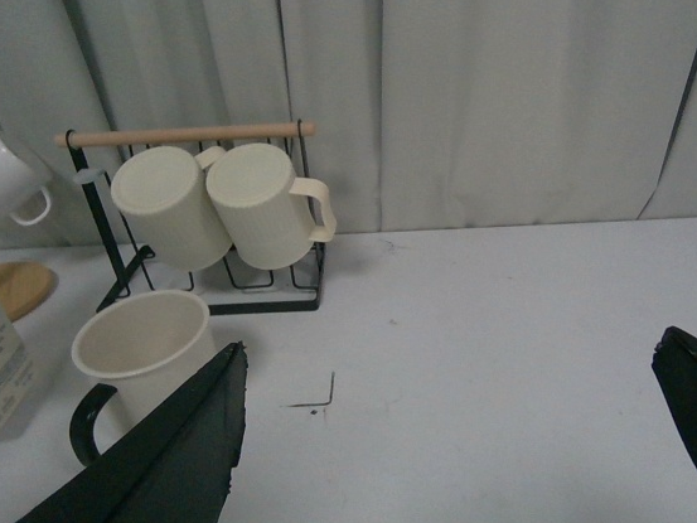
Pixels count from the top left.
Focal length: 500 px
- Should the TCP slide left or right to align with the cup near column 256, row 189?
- Left.
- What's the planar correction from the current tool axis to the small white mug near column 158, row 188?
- 20.2 centimetres left, then 10.7 centimetres down.
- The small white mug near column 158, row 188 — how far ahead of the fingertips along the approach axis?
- 30.3 centimetres.
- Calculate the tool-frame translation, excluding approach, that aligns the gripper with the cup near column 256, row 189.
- 12.0 centimetres left, then 10.8 centimetres down.
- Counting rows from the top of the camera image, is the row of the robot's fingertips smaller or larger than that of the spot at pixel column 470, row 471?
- Smaller.
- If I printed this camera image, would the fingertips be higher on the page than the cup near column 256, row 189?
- No.
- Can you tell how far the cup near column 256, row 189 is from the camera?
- 41.8 centimetres.
